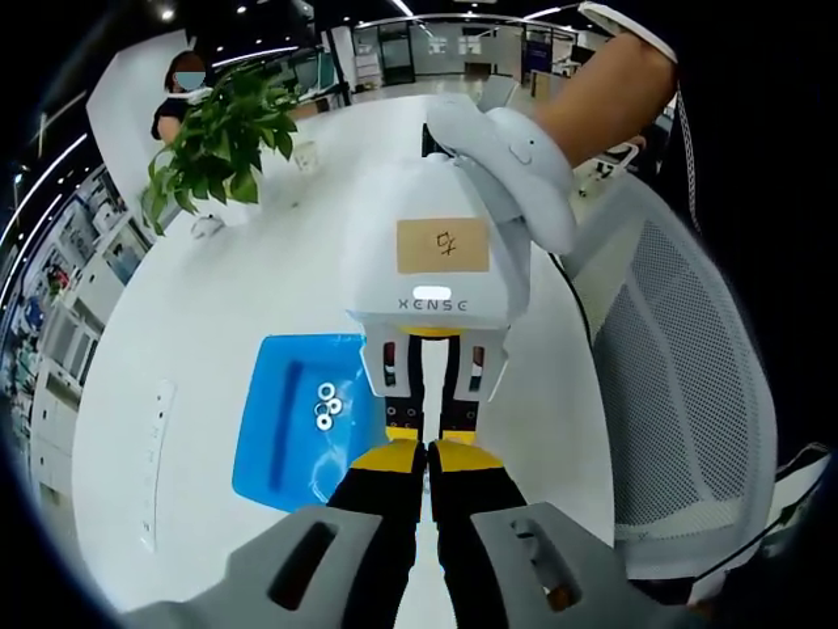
> Say which is nearer to the lens: the blue tray or the leafy potted plant.
the blue tray
> From this vantage point, how far off is the tan label?
0.076 meters
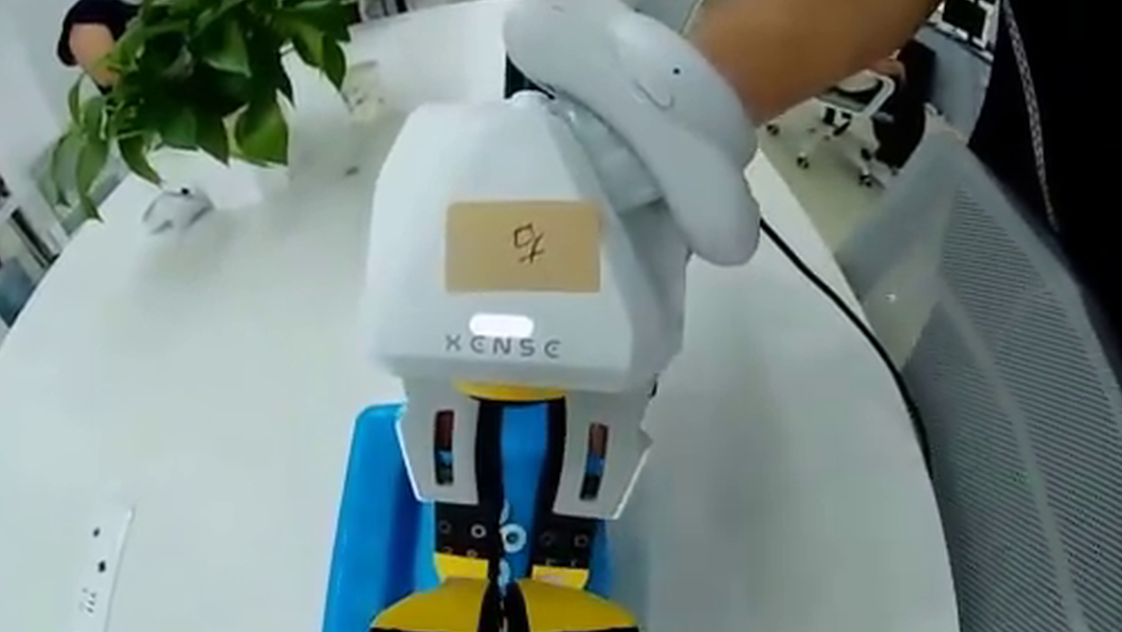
> Say which is nearer to the lens: the tan label or the blue container.
the tan label
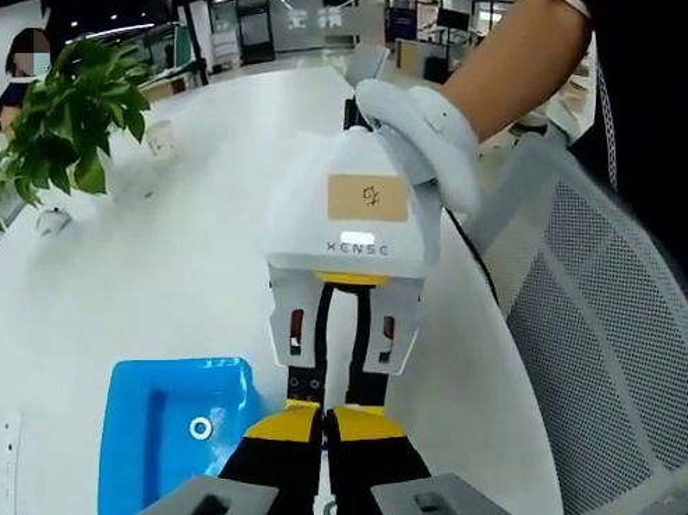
> Say which is nearer to the lens: the blue tray or the tan label.
the tan label
